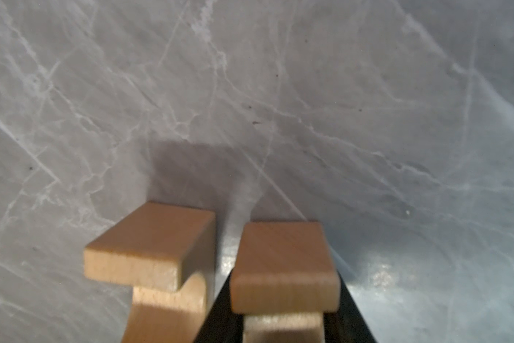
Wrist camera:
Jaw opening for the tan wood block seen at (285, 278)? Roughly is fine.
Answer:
3 cm
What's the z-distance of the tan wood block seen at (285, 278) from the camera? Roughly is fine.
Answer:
7 cm
